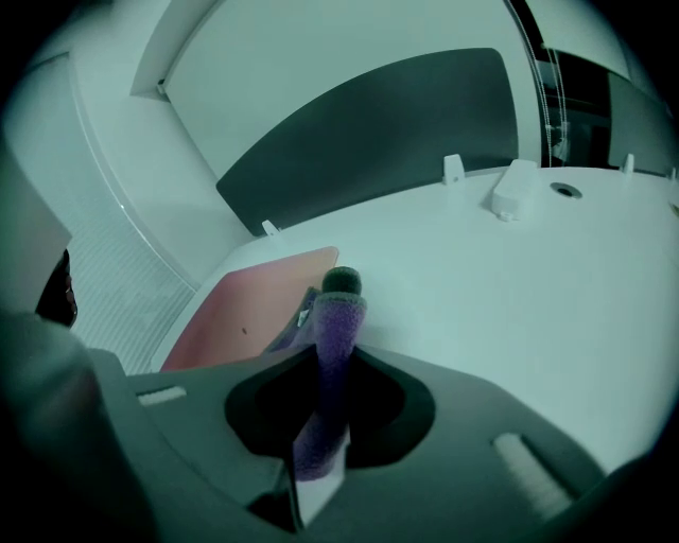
The range from the camera to the point at x=457, y=194 is 9.8in.
The range from the camera to the point at x=291, y=191 is 15.8in.
The range from the camera to the cloth at x=336, y=309 is 3.7in.
The range from the camera to the point at x=275, y=192 is 16.3in.
The range from the camera to the point at x=368, y=177 is 13.0in.
The range from the camera to the point at x=330, y=385 is 3.4in.
Seen from the camera, the point at x=398, y=136 lies at a depth of 9.9in.
